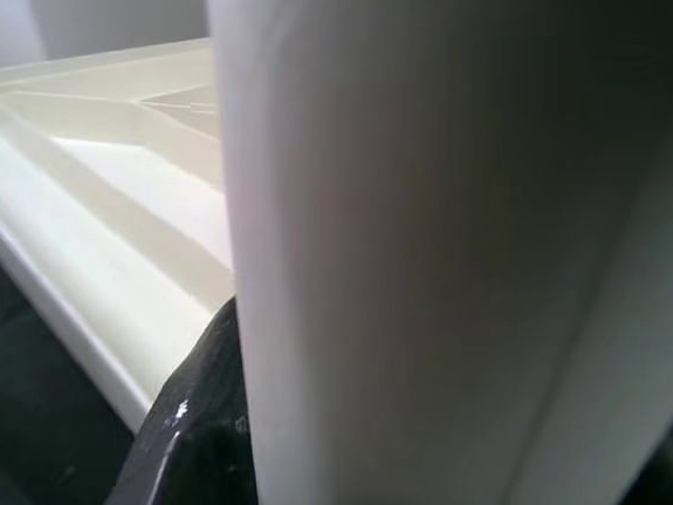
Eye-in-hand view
What's the distance to pixel x=506, y=143 from the camera position? Answer: 45 mm.
Measure how far the leg located at x=434, y=244 and pixel x=506, y=143 are from each other. Answer: 12 mm.
How far does pixel x=445, y=20 lie from the point of view of this shot? Answer: 42 mm.
So is the leg located at x=434, y=244 further from the camera than 100 mm, would you say? Reply YES or NO. Answer: NO.
Report the depth value at pixel x=266, y=181. Answer: 58 mm.
please estimate depth for pixel x=417, y=218 Answer: 50 mm.
